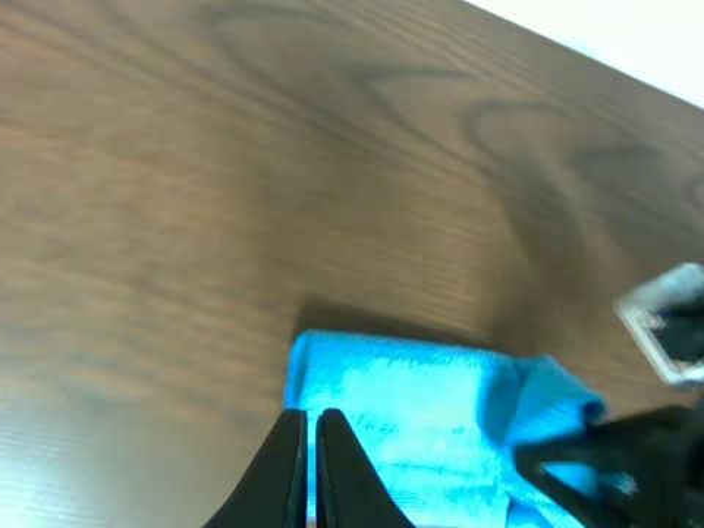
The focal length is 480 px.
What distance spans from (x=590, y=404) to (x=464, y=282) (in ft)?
0.420

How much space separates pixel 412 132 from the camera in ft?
1.175

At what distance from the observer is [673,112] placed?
47.9cm

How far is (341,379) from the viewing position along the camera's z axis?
0.928ft

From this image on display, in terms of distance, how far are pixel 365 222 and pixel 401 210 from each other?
1.17 inches

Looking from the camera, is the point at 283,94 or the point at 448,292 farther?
the point at 448,292

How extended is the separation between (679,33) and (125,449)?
0.525m

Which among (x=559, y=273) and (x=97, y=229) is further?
(x=559, y=273)

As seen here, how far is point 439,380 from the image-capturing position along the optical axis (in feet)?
0.993

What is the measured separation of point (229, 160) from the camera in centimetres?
30.0

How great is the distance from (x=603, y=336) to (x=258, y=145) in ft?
1.017

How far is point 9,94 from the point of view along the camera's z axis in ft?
0.834

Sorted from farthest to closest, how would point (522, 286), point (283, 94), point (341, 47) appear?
point (522, 286) → point (341, 47) → point (283, 94)

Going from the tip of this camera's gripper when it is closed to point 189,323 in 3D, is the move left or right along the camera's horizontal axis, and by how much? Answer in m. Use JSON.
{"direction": "left", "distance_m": 0.087}

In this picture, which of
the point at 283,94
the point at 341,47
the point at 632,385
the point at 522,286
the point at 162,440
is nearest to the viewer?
the point at 162,440

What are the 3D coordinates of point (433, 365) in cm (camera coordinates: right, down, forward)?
(5.0, 6.4, 30.3)

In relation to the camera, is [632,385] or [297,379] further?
[632,385]

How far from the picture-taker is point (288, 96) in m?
0.323

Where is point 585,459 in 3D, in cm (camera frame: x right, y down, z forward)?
(10.9, 9.2, 23.3)

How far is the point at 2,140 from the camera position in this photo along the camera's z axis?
0.818 ft

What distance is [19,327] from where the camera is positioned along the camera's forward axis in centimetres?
24.0

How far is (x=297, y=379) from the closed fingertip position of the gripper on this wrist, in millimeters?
187

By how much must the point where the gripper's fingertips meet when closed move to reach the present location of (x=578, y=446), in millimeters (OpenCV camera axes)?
(118, 54, 143)

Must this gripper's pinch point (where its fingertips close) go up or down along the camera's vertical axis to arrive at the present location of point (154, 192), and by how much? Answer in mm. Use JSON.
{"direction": "up", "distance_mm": 77}

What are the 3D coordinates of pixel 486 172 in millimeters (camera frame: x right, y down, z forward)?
(102, -71, 379)

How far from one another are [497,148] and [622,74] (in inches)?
6.81

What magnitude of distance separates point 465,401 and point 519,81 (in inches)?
10.52
